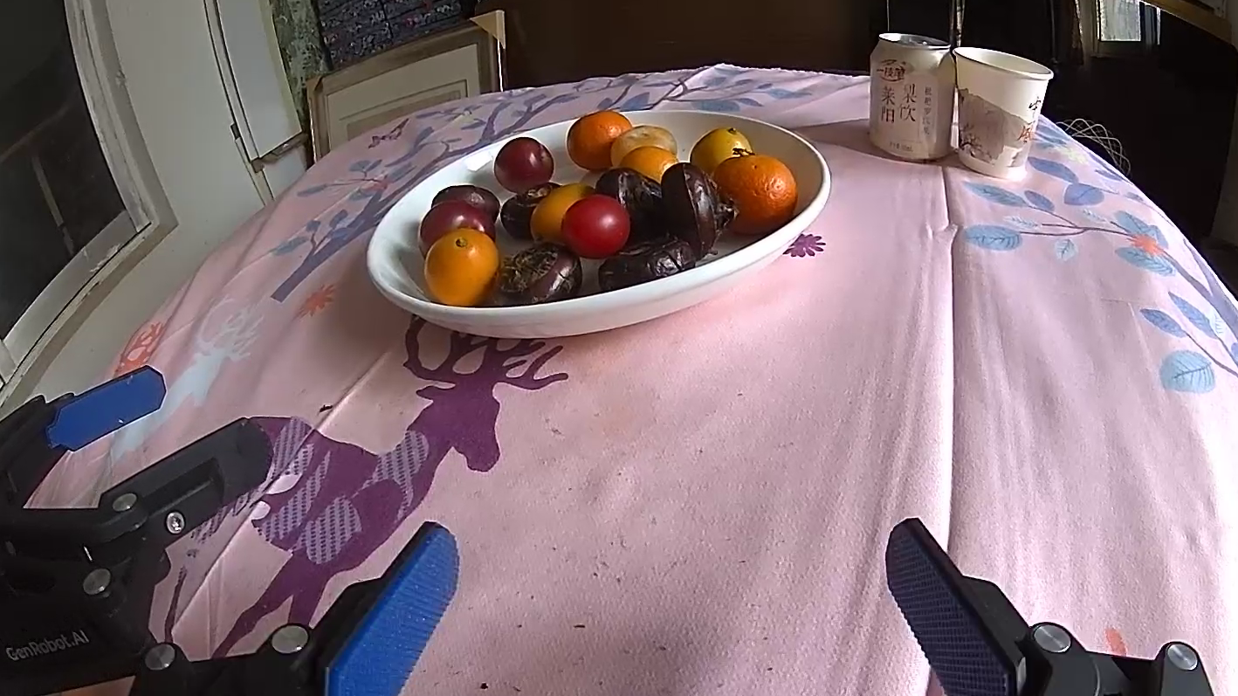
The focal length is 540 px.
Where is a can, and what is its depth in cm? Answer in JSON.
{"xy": [911, 69], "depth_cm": 30.1}
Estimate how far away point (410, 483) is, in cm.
18.5
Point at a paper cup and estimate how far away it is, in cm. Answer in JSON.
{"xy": [1002, 89], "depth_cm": 26.8}
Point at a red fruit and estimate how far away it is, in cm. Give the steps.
Location: (594, 227)
Opposite edges: (561, 226), (629, 226)
Size in pixels = 629 − 561 = 68 px
Real size ≈ 3.0 cm
Distance from the camera = focal length × real size / size in pixels = 540 × 3.0 / 68 = 23.8 cm
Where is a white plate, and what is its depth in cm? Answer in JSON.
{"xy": [396, 262], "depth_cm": 26.0}
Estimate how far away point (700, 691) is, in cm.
12.4
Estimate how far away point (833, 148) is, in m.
0.37
